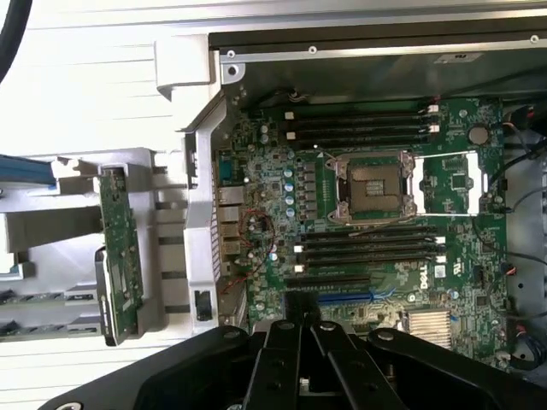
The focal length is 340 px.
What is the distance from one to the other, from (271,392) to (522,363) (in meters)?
0.43

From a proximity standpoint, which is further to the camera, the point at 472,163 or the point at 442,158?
the point at 442,158

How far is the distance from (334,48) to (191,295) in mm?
179

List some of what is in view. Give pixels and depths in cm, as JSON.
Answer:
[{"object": "motherboard", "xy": [376, 213], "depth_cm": 36.1}, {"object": "card", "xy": [120, 256], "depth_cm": 31.9}]

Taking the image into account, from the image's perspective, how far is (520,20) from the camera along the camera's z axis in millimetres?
205

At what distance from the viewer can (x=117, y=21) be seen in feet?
1.21

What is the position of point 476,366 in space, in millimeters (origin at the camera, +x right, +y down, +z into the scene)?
(53, 41, 87)

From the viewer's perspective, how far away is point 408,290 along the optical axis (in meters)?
0.37

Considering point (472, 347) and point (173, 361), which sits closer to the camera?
point (173, 361)

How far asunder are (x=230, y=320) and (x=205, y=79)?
0.17 m

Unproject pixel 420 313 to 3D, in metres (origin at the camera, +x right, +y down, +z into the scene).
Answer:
(0.158, 0.112, 0.359)

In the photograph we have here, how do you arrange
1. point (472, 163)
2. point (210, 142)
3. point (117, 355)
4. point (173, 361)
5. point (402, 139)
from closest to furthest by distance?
point (173, 361) < point (210, 142) < point (472, 163) < point (402, 139) < point (117, 355)

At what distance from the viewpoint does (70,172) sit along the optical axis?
25.1cm

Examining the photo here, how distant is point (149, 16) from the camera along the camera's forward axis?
0.37 metres

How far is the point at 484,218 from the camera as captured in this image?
36.5 centimetres

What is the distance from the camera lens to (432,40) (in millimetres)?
206

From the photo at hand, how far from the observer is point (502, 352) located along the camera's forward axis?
0.37 meters

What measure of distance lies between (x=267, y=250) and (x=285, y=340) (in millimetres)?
261
